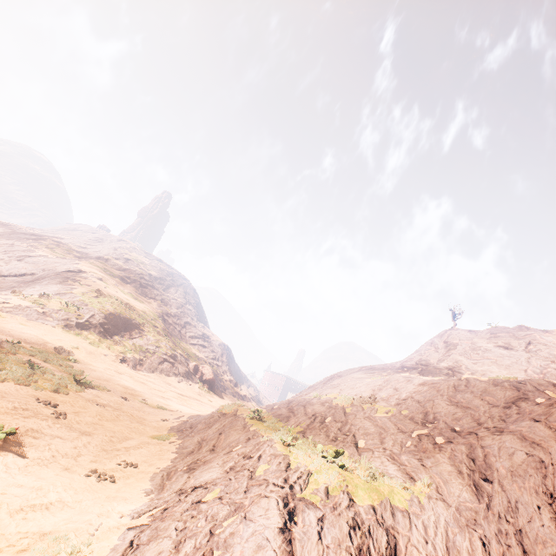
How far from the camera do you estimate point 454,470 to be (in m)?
7.69

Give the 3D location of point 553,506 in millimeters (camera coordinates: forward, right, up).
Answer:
(6551, 6500, -5394)

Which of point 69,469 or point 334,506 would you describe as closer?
point 334,506

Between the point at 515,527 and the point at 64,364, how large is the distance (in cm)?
2239

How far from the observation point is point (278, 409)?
14.7m

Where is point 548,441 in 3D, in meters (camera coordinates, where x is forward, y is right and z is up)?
(7.64, 7.44, -4.50)

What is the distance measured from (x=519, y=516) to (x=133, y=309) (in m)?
42.1

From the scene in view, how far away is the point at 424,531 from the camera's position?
19.0 feet

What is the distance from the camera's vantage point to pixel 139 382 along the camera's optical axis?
2392 cm

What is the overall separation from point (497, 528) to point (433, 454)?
2052 mm

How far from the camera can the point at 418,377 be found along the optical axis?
660 inches

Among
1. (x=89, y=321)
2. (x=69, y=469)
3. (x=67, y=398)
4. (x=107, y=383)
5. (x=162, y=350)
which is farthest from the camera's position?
(x=162, y=350)

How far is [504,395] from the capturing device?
1077cm

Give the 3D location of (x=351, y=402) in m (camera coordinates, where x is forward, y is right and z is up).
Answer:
(13.17, 3.48, -5.91)

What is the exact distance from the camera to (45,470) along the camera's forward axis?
6.63 metres

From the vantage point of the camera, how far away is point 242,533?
15.8 ft

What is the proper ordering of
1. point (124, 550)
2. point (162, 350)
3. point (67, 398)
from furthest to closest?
point (162, 350) > point (67, 398) > point (124, 550)

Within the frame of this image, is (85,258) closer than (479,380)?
No

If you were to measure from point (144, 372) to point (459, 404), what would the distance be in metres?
29.1

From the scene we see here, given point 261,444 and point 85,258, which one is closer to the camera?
point 261,444

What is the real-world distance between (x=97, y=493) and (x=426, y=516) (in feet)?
24.8

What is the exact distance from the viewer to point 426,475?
24.8 feet

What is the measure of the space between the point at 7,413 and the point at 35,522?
5.30 metres
